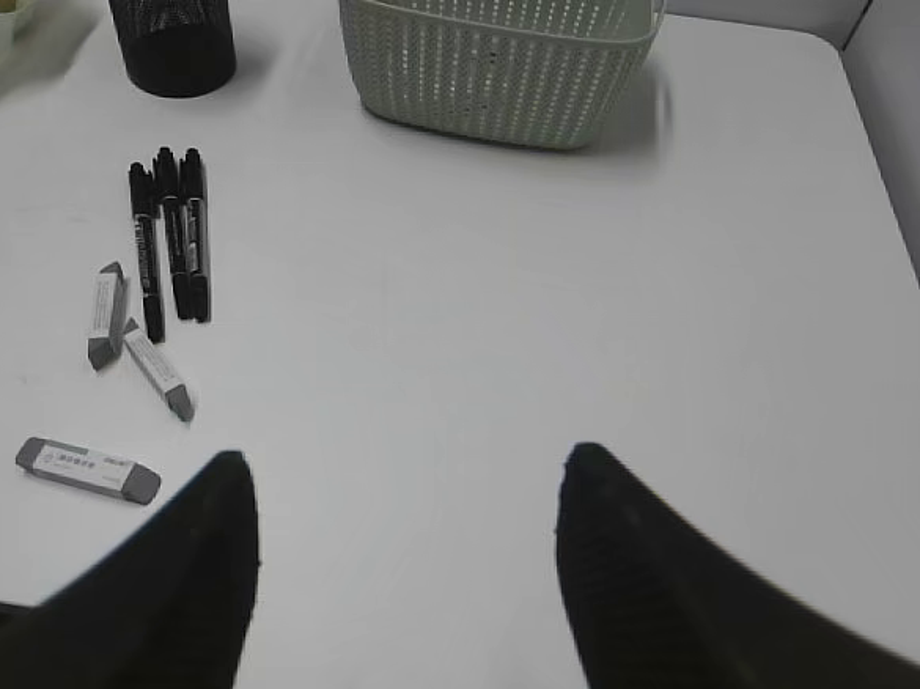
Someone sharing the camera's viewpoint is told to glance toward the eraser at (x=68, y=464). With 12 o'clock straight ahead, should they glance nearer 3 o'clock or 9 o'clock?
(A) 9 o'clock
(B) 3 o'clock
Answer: (A)
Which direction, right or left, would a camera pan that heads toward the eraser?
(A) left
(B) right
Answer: (A)
